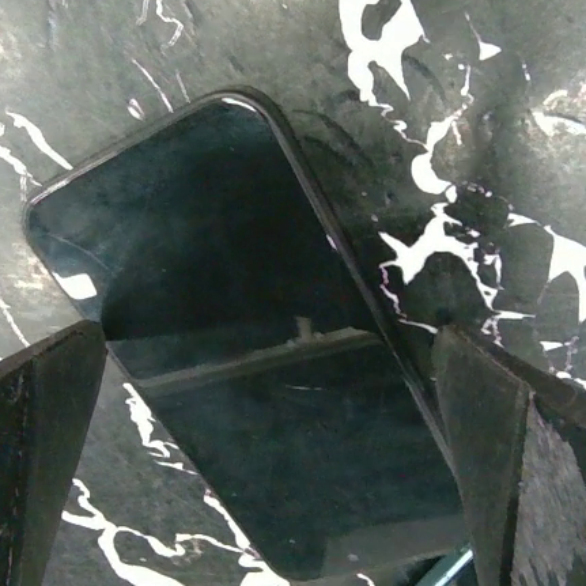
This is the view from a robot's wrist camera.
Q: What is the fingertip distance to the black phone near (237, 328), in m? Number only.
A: 0.008
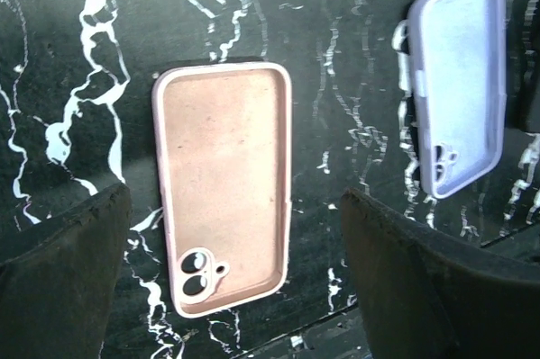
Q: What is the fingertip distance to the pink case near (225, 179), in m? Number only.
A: 0.080
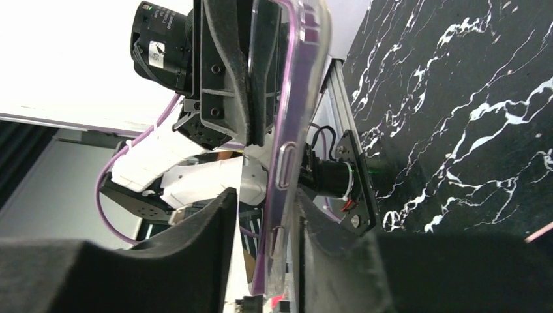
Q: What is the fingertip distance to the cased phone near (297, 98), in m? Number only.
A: 0.070
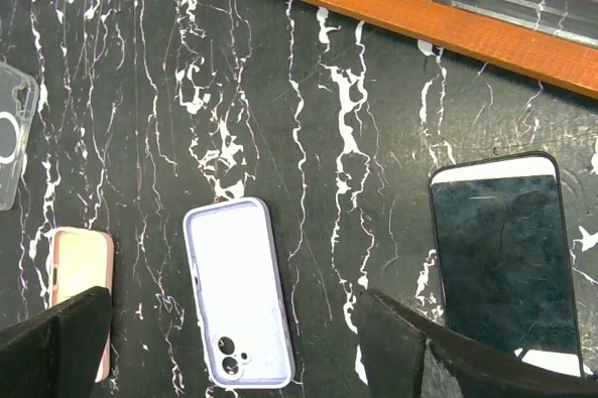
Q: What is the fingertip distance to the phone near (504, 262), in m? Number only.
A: 0.204
